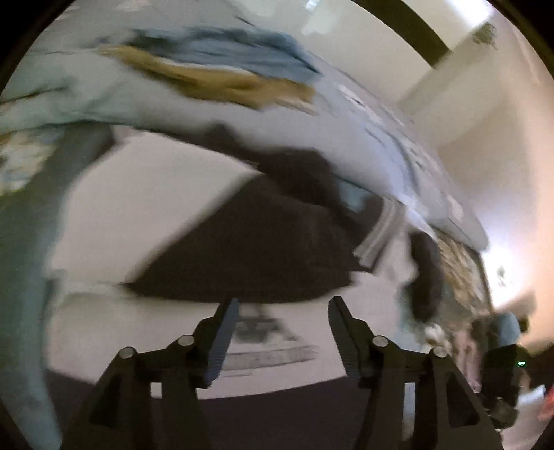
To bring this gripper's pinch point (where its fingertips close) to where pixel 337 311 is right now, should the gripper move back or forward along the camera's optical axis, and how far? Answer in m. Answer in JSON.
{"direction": "back", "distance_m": 0.032}

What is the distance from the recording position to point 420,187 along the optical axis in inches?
17.69

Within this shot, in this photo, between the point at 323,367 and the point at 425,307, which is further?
the point at 425,307

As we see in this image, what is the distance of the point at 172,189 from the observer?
0.177 metres

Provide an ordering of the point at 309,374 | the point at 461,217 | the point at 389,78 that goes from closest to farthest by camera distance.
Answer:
the point at 309,374, the point at 461,217, the point at 389,78

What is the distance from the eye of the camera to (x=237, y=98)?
0.258 m

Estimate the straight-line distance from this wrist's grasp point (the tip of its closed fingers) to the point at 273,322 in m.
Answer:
0.085

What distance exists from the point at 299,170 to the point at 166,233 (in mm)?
169

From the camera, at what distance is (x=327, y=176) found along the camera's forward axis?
25.4cm

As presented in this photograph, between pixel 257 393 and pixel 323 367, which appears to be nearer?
pixel 257 393

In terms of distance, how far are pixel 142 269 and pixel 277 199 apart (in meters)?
0.149

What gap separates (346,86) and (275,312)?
35.69 inches

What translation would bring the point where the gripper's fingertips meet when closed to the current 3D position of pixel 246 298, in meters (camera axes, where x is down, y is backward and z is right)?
(0.019, -0.063, -0.032)

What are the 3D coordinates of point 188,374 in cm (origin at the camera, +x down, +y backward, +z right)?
(4.6, -5.8, -3.2)

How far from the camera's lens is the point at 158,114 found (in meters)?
0.208

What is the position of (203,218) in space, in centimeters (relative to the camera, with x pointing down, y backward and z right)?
(-2.1, -18.7, -7.2)

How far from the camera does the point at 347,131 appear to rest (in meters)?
0.384

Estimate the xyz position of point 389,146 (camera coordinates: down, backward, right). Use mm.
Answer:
(-250, -463, 288)

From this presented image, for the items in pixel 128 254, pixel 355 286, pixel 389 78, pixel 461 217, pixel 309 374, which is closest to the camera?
pixel 128 254

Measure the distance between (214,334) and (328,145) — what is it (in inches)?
13.18

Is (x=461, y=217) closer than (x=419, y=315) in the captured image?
No

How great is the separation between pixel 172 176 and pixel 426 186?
587 millimetres

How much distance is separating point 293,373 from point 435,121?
3142 millimetres

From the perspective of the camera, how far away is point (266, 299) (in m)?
0.201

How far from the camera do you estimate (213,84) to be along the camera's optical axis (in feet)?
0.725

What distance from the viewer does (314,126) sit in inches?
12.80

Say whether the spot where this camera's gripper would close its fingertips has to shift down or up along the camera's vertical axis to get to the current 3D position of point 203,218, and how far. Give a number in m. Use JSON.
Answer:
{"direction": "up", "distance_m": 0.056}
